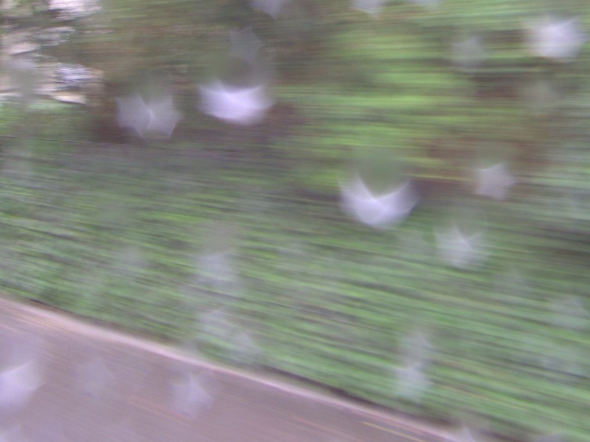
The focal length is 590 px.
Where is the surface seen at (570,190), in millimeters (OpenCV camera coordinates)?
(1777, -193, 3725)

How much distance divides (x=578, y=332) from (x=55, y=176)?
17.5ft

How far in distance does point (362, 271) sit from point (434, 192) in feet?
2.66

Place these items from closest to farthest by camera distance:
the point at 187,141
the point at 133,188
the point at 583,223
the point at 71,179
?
the point at 583,223 < the point at 133,188 < the point at 71,179 < the point at 187,141

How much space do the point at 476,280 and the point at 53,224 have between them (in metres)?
4.48

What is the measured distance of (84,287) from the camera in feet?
19.3

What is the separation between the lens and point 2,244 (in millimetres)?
6520

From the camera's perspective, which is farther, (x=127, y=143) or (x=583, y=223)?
(x=127, y=143)

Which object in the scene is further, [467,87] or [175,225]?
[175,225]

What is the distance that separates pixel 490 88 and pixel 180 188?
9.96ft

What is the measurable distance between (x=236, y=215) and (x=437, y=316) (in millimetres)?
1947

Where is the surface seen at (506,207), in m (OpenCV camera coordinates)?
(1.49, -0.09, 4.08)

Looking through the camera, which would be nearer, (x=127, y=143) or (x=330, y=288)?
(x=330, y=288)

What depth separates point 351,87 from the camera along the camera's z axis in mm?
4334

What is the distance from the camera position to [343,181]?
4179 mm

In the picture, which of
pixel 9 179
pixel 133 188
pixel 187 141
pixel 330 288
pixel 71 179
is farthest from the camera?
pixel 187 141

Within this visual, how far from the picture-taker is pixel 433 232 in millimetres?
4197

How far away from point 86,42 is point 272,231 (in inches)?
76.1

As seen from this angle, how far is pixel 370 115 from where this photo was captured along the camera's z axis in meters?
4.34

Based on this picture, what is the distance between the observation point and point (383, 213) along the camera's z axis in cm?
442

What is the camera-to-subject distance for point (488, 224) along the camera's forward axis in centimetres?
401

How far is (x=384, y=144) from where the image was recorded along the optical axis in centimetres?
412

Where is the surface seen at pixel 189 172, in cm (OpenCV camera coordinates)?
(-102, -45, 574)
